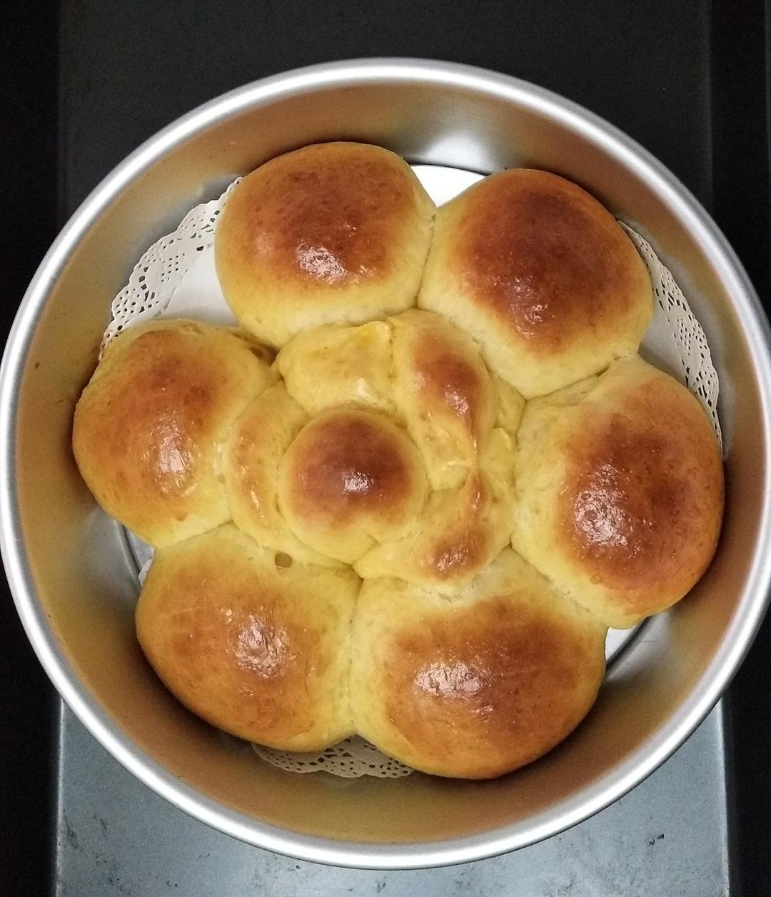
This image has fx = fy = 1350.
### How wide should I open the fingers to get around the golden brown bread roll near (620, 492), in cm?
8.1 centimeters.

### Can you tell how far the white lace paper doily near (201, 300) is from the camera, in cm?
46.9 centimeters.

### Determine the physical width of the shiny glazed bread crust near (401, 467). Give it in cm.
19.4 centimeters.

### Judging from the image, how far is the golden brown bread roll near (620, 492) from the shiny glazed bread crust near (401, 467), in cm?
6.7 centimeters.

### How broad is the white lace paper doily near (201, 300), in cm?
21.1 centimeters.

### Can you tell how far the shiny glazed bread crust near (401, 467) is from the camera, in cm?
39.9 centimeters.

